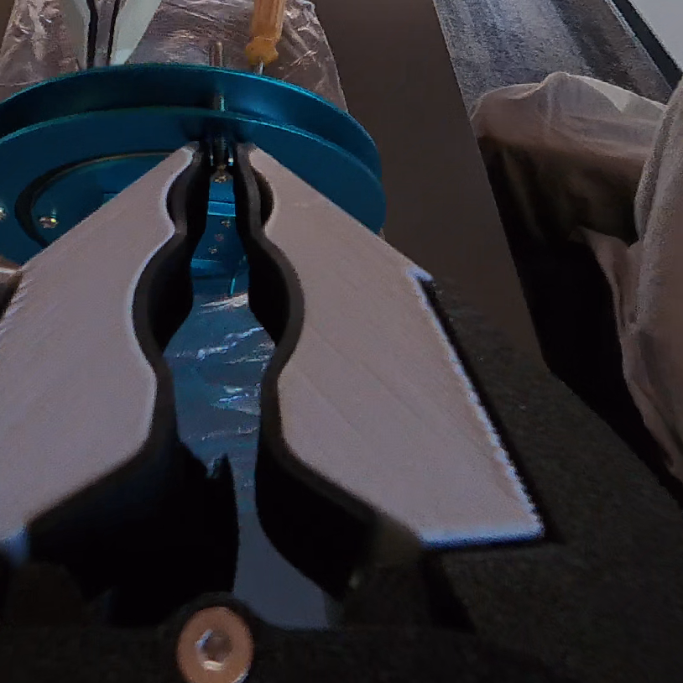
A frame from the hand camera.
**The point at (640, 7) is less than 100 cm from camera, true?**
No

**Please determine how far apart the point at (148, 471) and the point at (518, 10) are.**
2382 mm

